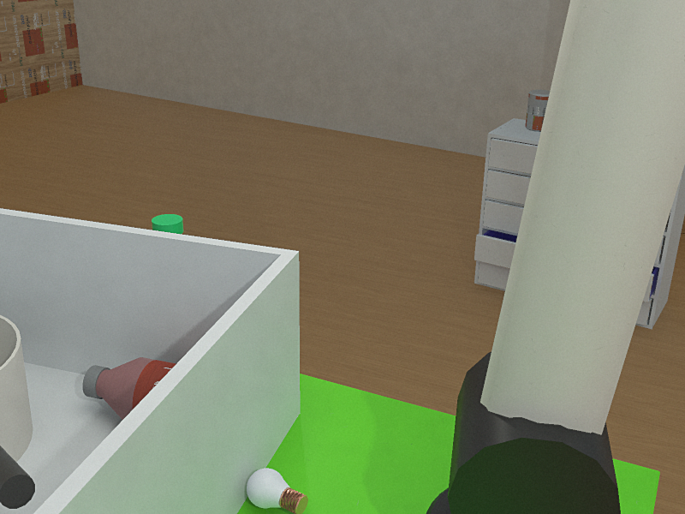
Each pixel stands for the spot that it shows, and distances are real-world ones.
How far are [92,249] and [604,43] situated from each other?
0.520 m

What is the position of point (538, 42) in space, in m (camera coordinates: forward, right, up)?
(3.494, 0.842, 0.923)

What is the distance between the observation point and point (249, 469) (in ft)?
2.191

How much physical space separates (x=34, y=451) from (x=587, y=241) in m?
0.519

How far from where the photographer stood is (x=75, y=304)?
0.799m

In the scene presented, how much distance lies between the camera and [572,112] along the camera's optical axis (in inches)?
17.23

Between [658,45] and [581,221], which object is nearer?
[658,45]

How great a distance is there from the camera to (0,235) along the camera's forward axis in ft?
2.603

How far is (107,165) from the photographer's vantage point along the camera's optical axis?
3.600 meters

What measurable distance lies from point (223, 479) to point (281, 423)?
12.3cm

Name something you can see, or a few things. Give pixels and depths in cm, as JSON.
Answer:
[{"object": "bulb", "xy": [274, 492], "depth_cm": 64.3}]

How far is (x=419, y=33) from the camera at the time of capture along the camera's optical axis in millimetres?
3768

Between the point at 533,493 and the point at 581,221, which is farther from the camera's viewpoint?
the point at 533,493

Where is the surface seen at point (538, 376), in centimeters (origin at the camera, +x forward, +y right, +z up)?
(49.4, 11.9, -7.3)

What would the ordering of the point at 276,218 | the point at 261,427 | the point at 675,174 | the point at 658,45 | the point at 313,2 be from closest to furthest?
the point at 658,45, the point at 675,174, the point at 261,427, the point at 276,218, the point at 313,2

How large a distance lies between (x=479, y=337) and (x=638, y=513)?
160.1 cm

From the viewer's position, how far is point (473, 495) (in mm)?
514

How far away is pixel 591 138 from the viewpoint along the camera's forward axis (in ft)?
1.419
